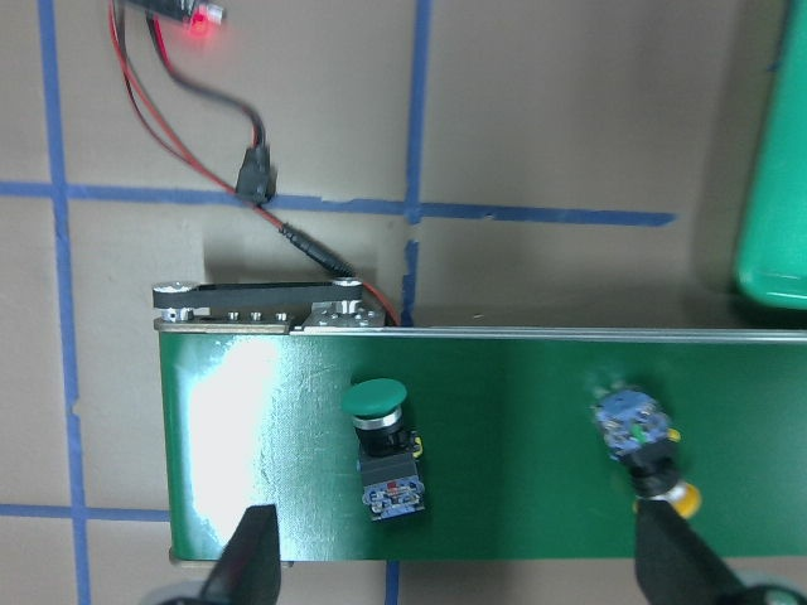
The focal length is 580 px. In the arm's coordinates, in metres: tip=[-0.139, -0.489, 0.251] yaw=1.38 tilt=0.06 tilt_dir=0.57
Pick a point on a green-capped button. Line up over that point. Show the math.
Green-capped button: pixel (373, 397)
Where the gripper would land: (417, 351)
Gap right in the image ≈ -0.026 m
Gap up in the image ≈ -0.026 m
Image right, in the arm's axes = (cos(yaw), sin(yaw)) = (cos(1.38), sin(1.38)) = (0.190, 0.982)
Image up, in the arm's axes = (-sin(yaw), cos(yaw)) = (-0.982, 0.190)
Move = gap right × image right + gap up × image up = -0.026 × (0.190, 0.982) + (-0.026) × (-0.982, 0.190) = (0.021, -0.030) m
New position = tip + move = (-0.139, -0.489) + (0.021, -0.030) = (-0.118, -0.519) m
Length of the move = √(0.021² + (-0.030)²) = 0.037 m
Lined up to begin with (within 0.02 m)? 0.037 ≥ 0.02, so no
